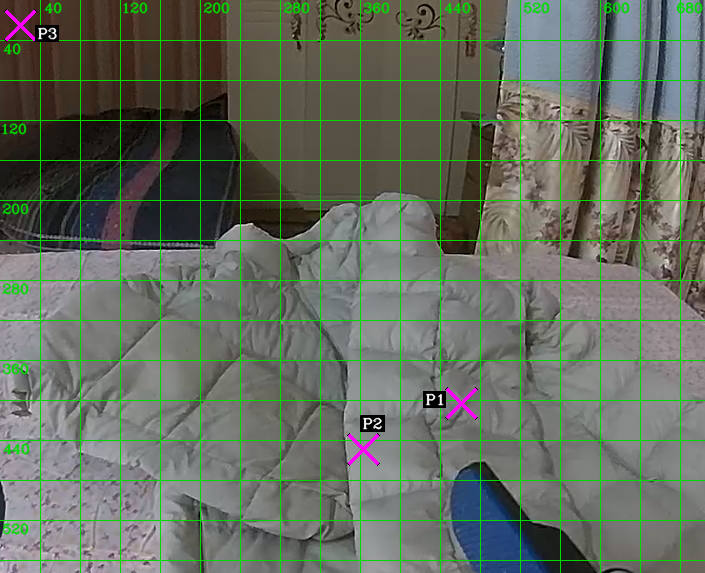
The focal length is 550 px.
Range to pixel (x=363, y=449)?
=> About 0.31m.
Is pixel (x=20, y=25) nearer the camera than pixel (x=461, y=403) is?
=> No.
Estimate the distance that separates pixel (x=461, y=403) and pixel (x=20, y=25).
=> That's roughly 3.49m.
